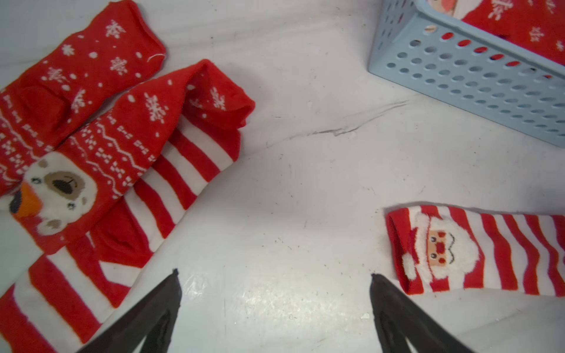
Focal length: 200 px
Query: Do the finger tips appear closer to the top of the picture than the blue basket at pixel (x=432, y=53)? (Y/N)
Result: N
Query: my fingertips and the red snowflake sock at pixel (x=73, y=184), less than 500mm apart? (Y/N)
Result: Y
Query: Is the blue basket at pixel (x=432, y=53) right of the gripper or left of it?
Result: right
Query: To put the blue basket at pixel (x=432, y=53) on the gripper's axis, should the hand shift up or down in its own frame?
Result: up
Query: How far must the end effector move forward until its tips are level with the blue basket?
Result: 136mm
